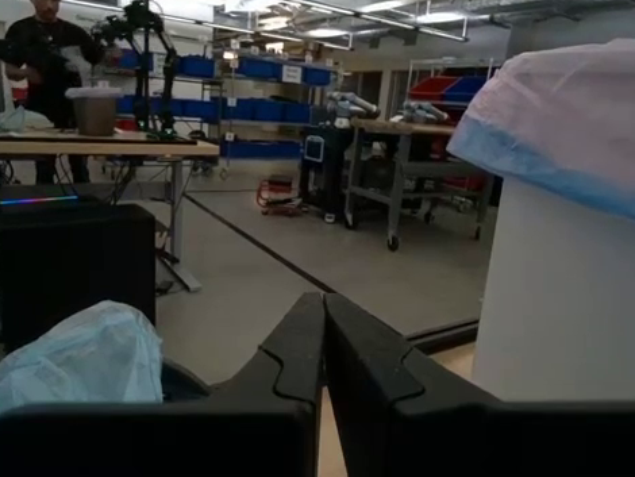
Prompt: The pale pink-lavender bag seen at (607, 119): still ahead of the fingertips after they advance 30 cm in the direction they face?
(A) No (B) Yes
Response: A

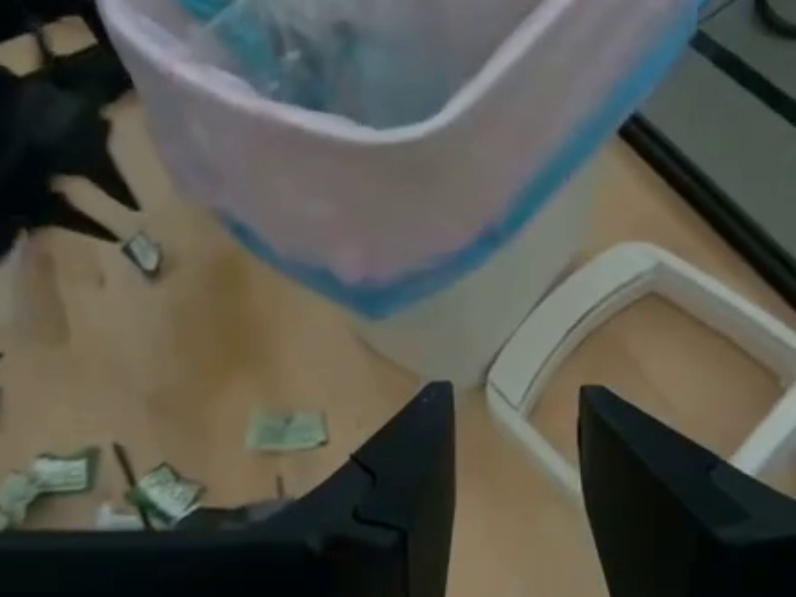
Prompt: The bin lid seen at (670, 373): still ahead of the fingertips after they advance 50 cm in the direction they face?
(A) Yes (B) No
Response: B

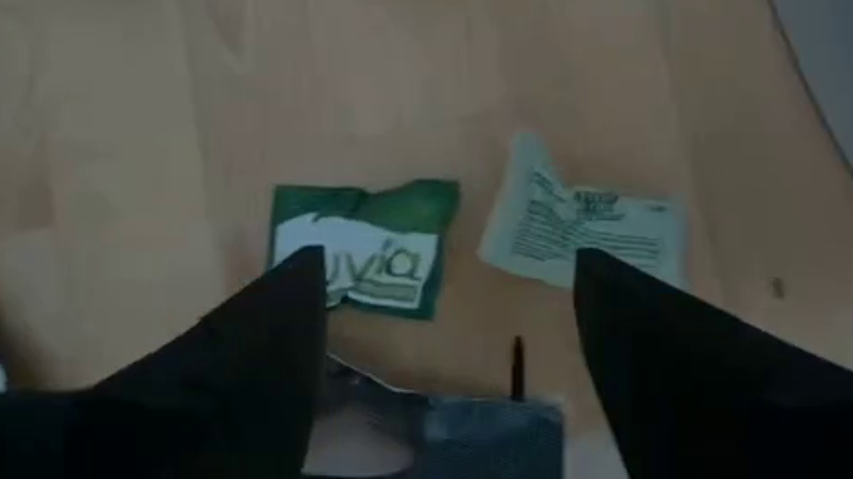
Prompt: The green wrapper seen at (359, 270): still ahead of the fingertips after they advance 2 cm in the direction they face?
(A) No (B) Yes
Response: B

